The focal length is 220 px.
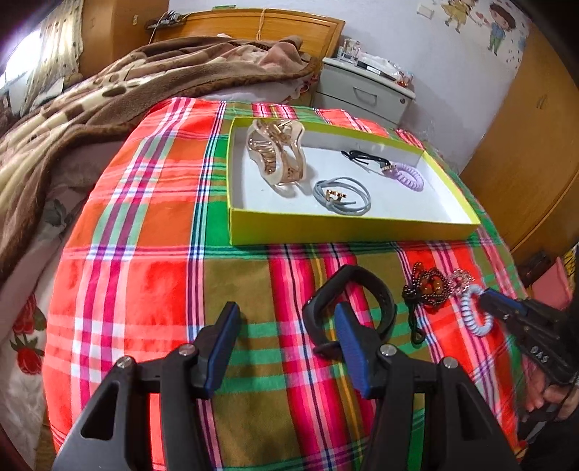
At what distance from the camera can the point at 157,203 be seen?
0.518 ft

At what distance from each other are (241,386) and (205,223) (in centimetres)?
11.4

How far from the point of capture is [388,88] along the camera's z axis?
64.6cm

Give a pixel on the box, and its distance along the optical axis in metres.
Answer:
[344,232], 0.158 metres

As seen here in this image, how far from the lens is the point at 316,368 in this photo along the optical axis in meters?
0.115

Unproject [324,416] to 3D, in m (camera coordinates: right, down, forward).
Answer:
(0.021, 0.094, 0.097)

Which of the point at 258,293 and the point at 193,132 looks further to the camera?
the point at 193,132

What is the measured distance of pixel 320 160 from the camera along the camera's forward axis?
0.234 meters

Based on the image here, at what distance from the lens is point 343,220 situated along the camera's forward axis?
0.477 ft

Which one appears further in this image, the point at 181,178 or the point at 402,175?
the point at 402,175

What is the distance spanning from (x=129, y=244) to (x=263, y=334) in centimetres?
11.3

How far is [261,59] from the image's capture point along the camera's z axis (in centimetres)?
65.1

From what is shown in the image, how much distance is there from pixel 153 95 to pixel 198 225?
37.8 cm

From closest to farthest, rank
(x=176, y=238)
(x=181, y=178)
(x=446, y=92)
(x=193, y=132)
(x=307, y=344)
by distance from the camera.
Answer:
(x=307, y=344)
(x=176, y=238)
(x=181, y=178)
(x=193, y=132)
(x=446, y=92)

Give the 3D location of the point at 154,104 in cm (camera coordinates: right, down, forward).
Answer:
(-25.9, -28.2, 31.0)

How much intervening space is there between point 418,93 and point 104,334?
1.535m

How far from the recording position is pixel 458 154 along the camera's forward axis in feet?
3.350

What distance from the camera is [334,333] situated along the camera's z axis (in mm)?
130
